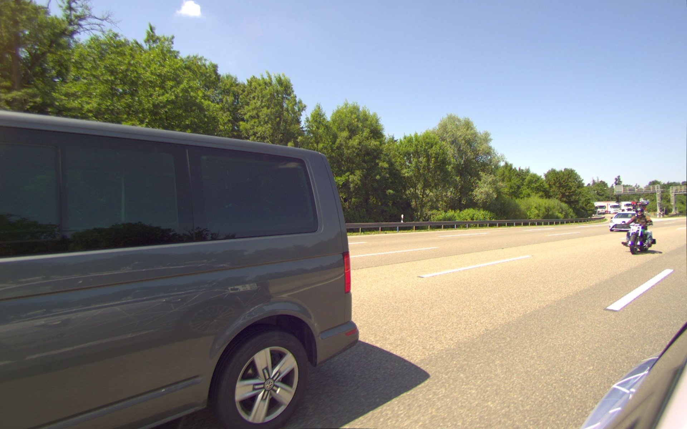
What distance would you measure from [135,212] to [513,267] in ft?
31.1

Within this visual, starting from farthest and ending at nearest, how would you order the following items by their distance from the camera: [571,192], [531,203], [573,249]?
1. [571,192]
2. [531,203]
3. [573,249]

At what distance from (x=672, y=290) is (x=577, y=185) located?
74116 millimetres

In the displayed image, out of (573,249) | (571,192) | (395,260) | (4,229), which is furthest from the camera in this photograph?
(571,192)

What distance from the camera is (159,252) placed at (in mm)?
1915

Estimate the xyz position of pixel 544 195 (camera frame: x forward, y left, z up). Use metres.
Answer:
(70.07, -40.49, 2.95)

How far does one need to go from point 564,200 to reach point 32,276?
8180 cm

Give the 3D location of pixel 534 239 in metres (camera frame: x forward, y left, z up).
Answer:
(18.11, -9.96, -1.43)

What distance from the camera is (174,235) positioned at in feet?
6.67

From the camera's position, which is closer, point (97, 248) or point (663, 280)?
point (97, 248)

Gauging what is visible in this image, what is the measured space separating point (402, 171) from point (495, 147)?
844 inches

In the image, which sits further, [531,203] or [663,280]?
[531,203]

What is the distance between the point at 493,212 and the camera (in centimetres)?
4694

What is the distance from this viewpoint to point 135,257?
6.04 feet

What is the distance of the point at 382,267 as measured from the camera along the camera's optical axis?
30.2ft

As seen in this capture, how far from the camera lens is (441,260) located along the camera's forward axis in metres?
10.5

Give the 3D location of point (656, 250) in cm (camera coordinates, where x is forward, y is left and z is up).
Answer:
(1341, -1200, -144)

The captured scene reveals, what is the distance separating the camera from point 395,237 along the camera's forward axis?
21.0m

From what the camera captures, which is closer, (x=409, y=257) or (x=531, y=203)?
(x=409, y=257)

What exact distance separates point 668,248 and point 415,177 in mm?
22612

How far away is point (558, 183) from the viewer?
7090cm

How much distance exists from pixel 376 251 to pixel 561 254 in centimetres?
620

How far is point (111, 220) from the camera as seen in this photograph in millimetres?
1813
